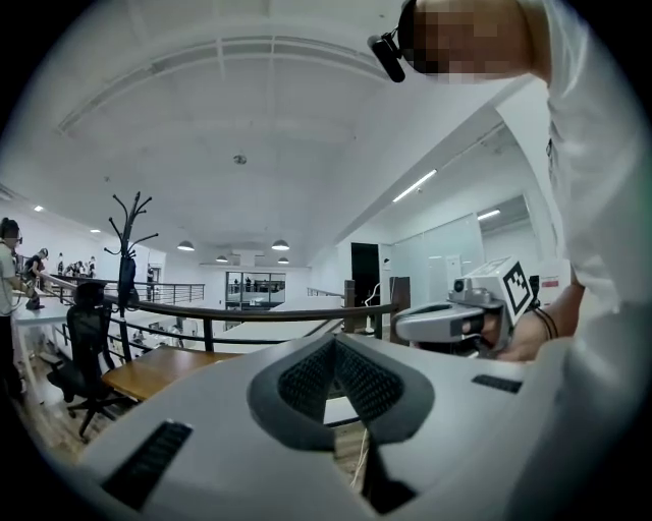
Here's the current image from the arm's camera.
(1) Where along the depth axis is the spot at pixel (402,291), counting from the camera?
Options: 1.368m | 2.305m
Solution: 1.368m
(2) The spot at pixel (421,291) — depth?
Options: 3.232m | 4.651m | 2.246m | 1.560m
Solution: 3.232m
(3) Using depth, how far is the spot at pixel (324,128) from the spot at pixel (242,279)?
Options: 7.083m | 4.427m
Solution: 7.083m
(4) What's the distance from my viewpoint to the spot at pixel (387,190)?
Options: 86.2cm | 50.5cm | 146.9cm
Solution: 146.9cm
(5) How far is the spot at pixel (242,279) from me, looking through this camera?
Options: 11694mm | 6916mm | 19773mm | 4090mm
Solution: 6916mm
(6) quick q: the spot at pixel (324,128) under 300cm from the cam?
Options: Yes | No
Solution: Yes
